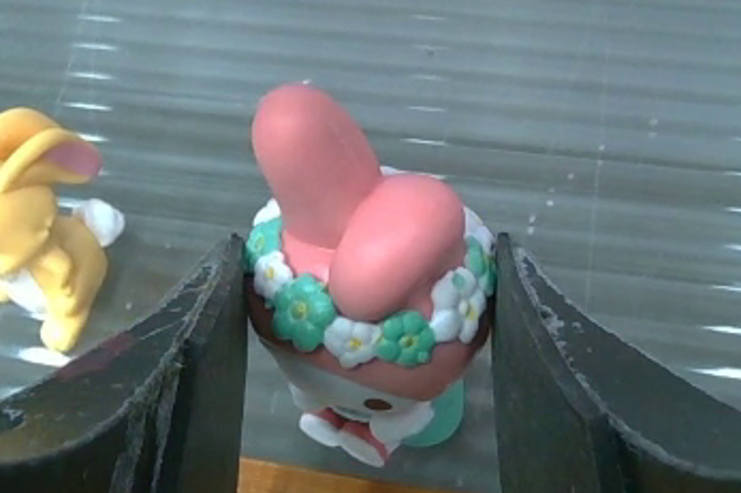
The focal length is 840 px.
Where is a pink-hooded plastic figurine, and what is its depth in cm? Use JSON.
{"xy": [370, 263], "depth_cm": 11.8}
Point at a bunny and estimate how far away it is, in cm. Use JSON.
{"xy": [9, 246], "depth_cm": 16.4}
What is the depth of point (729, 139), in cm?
22.0
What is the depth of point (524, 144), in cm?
22.4
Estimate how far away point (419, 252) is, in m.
0.12
